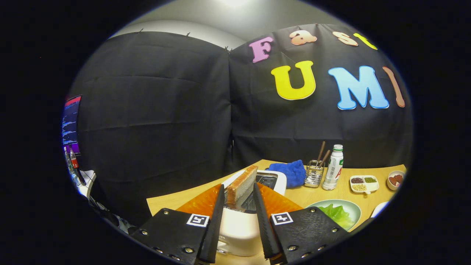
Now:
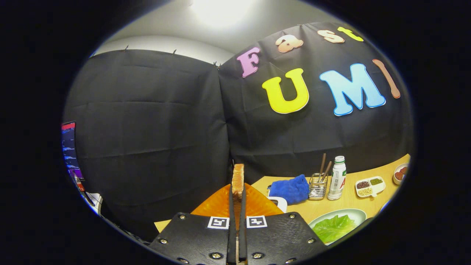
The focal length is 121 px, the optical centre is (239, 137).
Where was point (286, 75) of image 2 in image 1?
[296, 65]
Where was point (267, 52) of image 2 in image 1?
[280, 42]
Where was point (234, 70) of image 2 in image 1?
[245, 55]
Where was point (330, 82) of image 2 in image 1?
[338, 77]
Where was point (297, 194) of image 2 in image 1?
[293, 178]
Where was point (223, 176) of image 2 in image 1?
[222, 155]
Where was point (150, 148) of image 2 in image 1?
[153, 121]
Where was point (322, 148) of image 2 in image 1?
[322, 138]
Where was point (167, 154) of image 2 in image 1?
[169, 129]
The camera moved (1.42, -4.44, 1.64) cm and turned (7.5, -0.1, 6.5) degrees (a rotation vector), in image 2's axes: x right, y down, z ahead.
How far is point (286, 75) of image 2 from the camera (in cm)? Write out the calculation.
Same point in image 1: (296, 65)
Lens distortion: too large to triangulate
Depth ≈ 63.7 cm
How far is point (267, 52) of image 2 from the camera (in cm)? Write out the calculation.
Same point in image 1: (280, 42)
Lens distortion: too large to triangulate
Depth ≈ 69.6 cm
